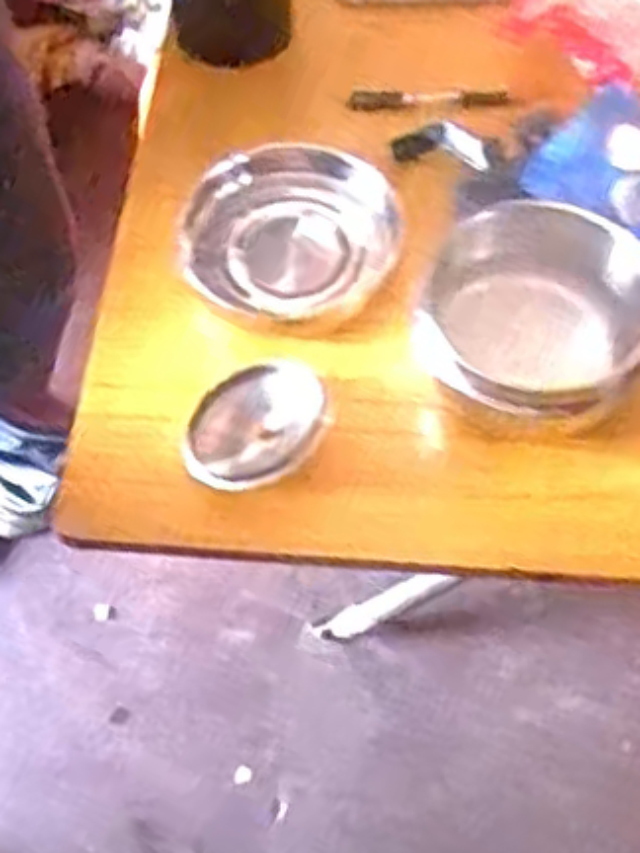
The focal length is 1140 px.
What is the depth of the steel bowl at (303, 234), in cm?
79.2
